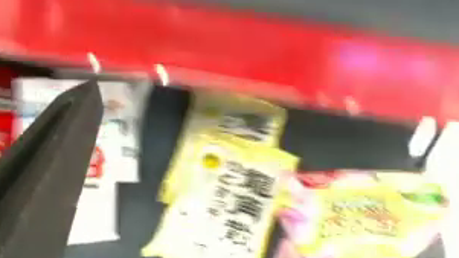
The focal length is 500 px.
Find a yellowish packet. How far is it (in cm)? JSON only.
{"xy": [212, 235], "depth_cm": 59.7}
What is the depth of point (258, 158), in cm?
66.9
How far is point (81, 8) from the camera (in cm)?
24.4
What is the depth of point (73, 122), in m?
0.11
